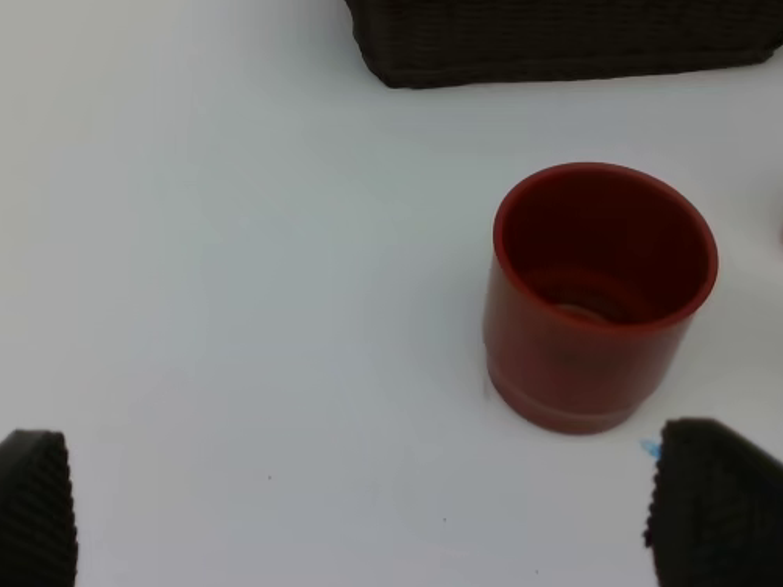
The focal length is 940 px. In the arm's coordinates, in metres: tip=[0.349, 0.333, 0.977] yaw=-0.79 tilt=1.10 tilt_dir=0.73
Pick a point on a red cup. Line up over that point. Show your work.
Red cup: at (602, 294)
Where the gripper would land: below the image
Offset right in the image ~ 0.144 m
Offset up in the image ~ 0.201 m
Image right, in the arm's axes = (cos(yaw), sin(yaw)) = (cos(-0.79), sin(-0.79)) = (0.704, -0.710)
Image up, in the arm's axes = (-sin(yaw), cos(yaw)) = (0.710, 0.704)
Move = offset right * image right + offset up * image up = 0.144 * (0.704, -0.710) + 0.201 * (0.710, 0.704) = (0.244, 0.039) m
Target = tip + move = (0.349, 0.333) + (0.244, 0.039) = (0.593, 0.372) m
Distance to move = sqrt(0.244**2 + 0.039**2) = 0.247 m
Lined up to begin with (within 0.02 m)? 0.247 >= 0.02, so no
